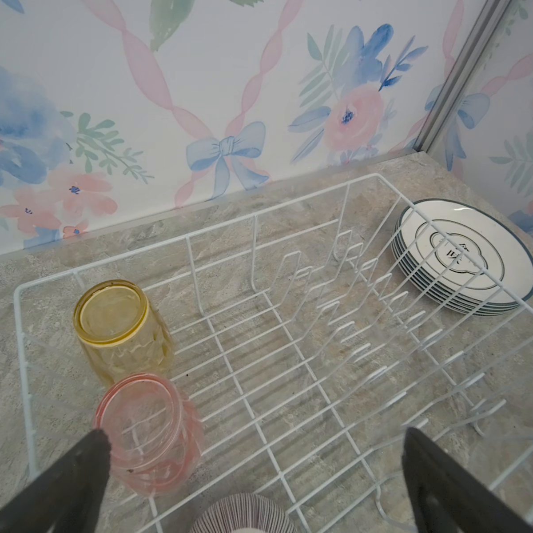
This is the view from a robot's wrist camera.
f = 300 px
Q1. For someone standing behind the camera and looking the same way, is the pink tumbler to their left or right?
A1. left

Q2. Quick one, camera's view: which side of the pink tumbler is farther from the gripper, left or right?
A2. left

